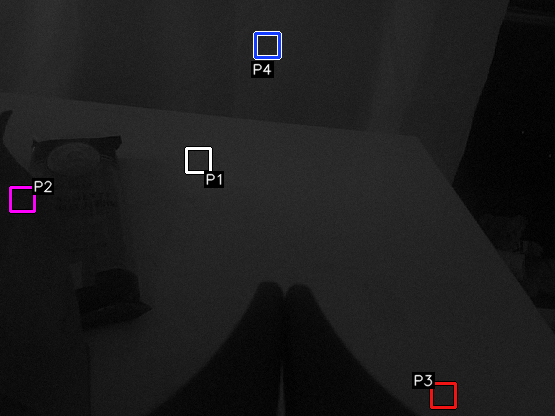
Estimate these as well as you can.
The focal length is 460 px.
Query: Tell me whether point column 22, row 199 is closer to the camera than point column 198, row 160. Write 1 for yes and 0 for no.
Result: 1
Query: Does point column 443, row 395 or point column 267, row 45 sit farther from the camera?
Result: point column 267, row 45
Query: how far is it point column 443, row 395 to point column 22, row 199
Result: 29.1 cm
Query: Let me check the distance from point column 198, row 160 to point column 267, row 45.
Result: 27.3 cm
